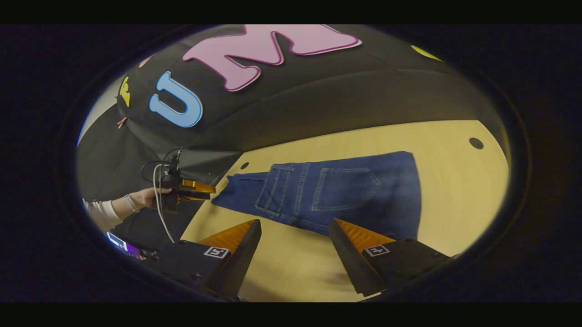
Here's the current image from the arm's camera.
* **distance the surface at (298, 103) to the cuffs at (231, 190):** 42.1 centimetres
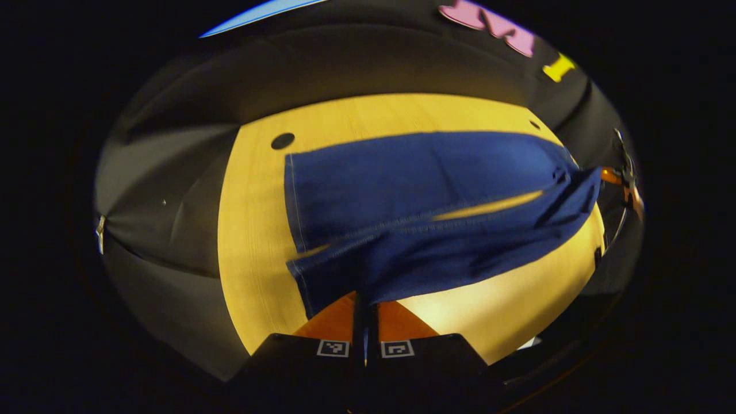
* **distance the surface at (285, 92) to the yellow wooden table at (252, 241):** 36.0 centimetres
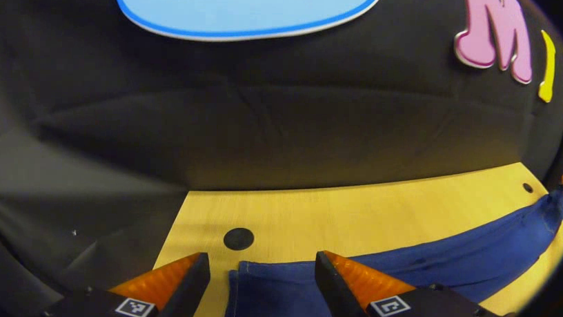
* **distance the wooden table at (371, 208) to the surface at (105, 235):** 59.7 centimetres
